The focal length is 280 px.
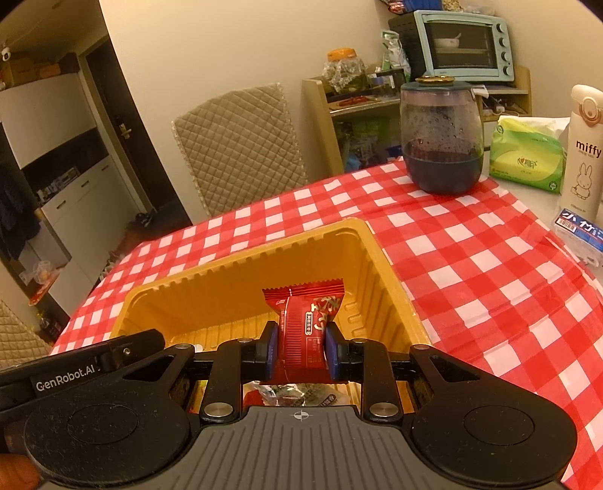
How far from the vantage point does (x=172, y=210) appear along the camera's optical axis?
2.78m

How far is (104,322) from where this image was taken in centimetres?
35.8

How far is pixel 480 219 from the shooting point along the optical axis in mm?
303

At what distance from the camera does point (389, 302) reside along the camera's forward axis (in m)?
0.18

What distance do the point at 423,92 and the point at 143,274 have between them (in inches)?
20.14

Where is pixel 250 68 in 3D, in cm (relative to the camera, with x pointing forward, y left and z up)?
(96.4, 21.4, 80.2)

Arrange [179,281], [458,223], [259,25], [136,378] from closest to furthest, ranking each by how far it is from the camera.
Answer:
[136,378] → [179,281] → [458,223] → [259,25]

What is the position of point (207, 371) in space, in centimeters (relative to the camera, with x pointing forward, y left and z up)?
(8.7, 3.2, -3.7)

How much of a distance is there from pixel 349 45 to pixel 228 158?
2.360ft

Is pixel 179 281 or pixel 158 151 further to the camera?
pixel 158 151

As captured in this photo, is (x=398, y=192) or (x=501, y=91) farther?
(x=501, y=91)

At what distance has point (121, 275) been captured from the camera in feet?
1.50

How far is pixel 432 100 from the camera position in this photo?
29.3 cm

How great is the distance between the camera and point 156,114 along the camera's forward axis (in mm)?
1023

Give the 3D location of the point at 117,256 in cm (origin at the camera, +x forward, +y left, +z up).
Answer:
(217.8, 167.5, 3.9)

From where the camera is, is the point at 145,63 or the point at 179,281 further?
the point at 145,63

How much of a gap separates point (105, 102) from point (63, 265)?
1815 millimetres

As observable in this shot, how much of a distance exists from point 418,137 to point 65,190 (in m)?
2.53

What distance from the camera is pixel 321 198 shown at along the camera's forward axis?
1.489ft

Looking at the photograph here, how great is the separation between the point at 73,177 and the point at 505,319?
2960 millimetres

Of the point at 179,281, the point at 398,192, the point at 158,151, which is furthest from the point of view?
the point at 158,151

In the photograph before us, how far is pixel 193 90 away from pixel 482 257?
1.23m

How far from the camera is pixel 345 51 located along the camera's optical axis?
0.84 metres
